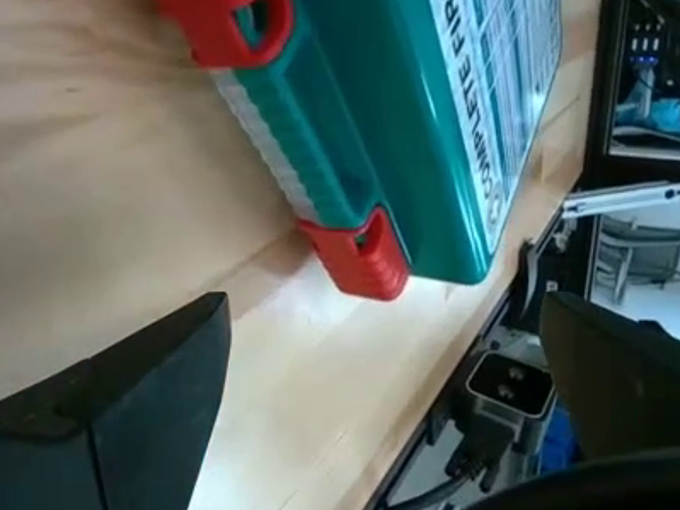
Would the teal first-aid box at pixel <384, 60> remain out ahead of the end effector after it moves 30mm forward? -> no
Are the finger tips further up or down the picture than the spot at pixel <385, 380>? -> The finger tips are further up in the picture.
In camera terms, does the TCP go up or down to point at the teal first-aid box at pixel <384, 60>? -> The answer is up.
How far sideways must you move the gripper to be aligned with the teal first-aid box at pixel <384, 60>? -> Looks like 2mm left.
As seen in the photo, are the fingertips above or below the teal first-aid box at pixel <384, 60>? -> The fingertips appear below the teal first-aid box at pixel <384, 60> in the photo.
